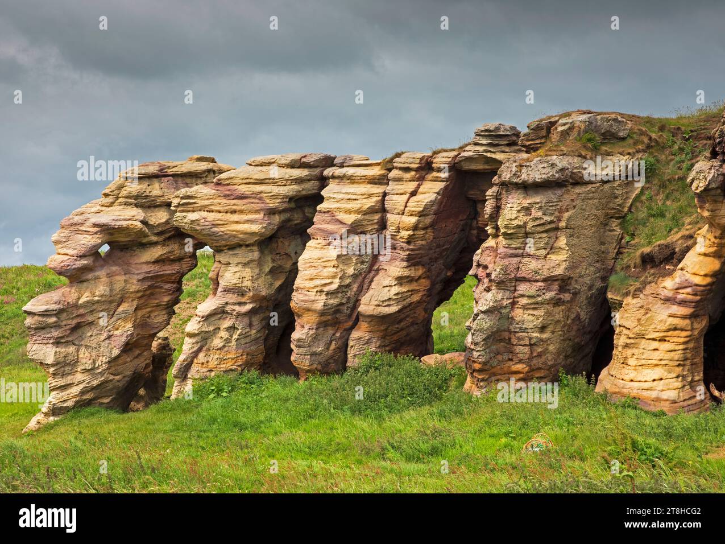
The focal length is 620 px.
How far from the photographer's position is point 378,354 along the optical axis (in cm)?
2303

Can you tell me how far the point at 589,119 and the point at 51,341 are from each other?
20.7 metres

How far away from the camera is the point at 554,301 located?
18665mm

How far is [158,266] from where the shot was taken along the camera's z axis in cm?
2621

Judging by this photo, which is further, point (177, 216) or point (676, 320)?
point (177, 216)

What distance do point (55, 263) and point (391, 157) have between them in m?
13.5

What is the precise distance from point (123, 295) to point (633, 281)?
19.1 m

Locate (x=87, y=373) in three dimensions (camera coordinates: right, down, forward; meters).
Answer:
(-10.71, 3.93, 23.99)

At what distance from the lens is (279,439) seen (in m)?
17.3

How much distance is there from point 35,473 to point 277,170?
14155mm

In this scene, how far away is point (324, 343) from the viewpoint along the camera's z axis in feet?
77.1

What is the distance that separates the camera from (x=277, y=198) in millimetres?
24502

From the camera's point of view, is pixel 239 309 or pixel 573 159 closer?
pixel 573 159

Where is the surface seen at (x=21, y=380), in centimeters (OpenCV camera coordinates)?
(-1986, 634, 3579)

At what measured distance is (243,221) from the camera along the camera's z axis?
79.9 ft

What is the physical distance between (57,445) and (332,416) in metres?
8.49

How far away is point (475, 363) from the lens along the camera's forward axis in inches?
757

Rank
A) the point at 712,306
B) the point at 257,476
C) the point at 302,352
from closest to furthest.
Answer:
the point at 257,476, the point at 712,306, the point at 302,352

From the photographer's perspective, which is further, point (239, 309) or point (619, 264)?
point (239, 309)

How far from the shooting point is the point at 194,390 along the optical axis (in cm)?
2385

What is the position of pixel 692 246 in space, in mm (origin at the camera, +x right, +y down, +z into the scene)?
(9077, -712, 17007)

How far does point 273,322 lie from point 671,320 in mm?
15608

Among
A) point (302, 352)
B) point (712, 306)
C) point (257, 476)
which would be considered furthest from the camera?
point (302, 352)
